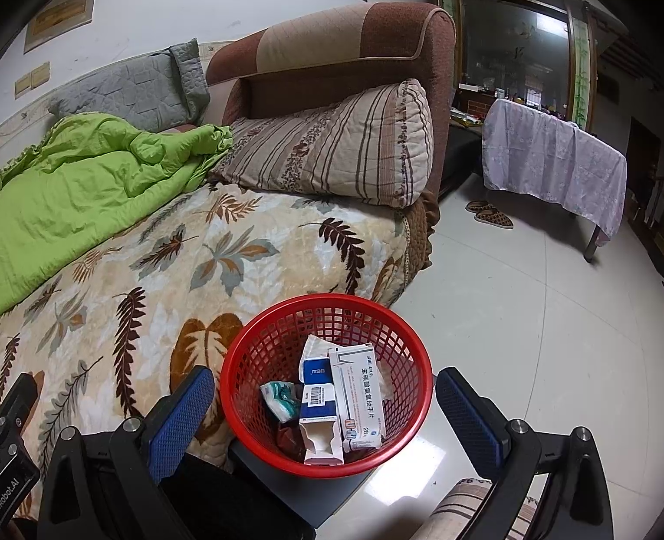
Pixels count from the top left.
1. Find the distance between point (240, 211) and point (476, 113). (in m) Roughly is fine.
2.65 metres
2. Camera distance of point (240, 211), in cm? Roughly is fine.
54 centimetres
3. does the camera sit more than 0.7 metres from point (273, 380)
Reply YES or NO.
NO
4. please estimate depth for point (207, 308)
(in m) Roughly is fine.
0.32 metres
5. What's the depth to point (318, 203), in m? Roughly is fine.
0.54 metres
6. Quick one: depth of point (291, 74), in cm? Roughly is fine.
67 centimetres
